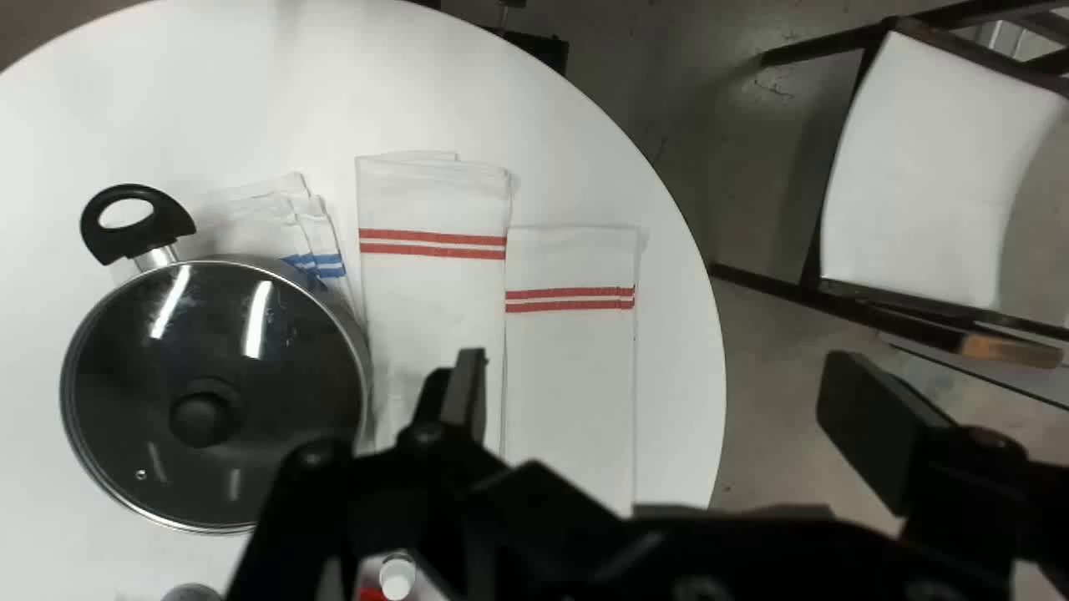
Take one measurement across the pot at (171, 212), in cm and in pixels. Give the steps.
True span ≈ 25.0 cm
Edge pixels: (121, 502), (260, 257)
Span in pixels = sqrt((260 - 121)^2 + (502 - 257)^2) = 282 px
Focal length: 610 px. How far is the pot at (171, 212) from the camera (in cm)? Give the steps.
Distance from the camera = focal length * true span / span in pixels = 610 * 25.0 / 282 = 54.1 cm
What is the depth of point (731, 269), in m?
1.483
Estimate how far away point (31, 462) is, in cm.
62.1
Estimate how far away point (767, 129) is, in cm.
155.2
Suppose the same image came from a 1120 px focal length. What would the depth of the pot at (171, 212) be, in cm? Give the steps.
Distance from the camera = focal length * true span / span in pixels = 1120 * 25.0 / 282 = 99.3 cm
